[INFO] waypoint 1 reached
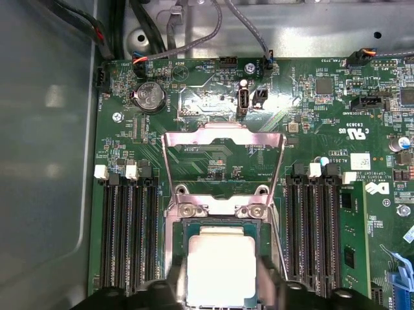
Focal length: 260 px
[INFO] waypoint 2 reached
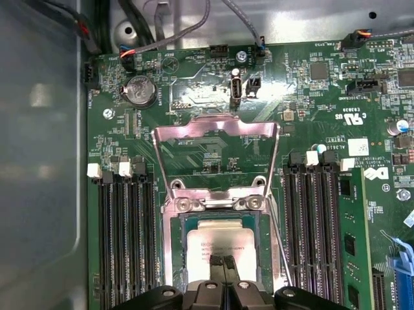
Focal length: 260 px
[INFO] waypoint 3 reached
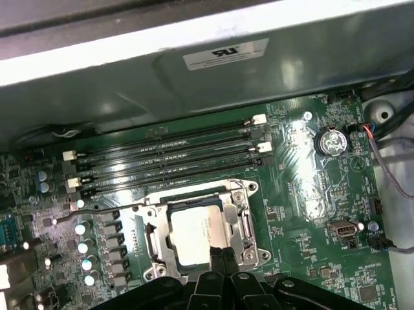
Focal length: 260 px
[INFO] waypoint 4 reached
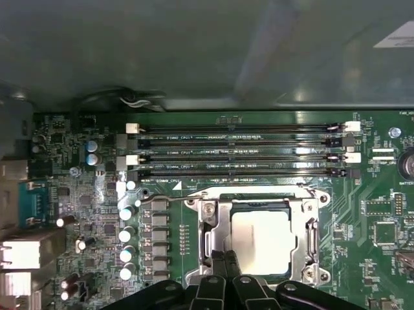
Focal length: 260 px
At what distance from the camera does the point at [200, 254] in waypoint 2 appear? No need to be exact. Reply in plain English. 161 millimetres or so.
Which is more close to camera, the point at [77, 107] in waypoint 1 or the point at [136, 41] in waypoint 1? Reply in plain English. I'd say the point at [77, 107] in waypoint 1.
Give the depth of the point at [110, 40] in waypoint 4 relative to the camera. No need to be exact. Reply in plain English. 83 millimetres.
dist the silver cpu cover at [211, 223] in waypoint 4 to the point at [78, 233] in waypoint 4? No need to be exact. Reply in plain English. Looks like 95 millimetres.
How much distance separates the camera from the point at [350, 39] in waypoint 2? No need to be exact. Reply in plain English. It's roughly 165 millimetres from the lens.
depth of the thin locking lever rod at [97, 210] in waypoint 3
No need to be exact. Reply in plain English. About 204 millimetres.
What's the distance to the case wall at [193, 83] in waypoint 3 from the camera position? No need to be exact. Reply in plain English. About 123 millimetres.
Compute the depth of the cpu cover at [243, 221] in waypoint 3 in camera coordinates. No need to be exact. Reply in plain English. Depth: 196 millimetres.
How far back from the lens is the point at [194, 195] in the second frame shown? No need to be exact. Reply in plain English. It's roughly 167 millimetres from the lens.
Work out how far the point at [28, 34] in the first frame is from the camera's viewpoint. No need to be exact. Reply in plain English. I'd estimate 123 millimetres.
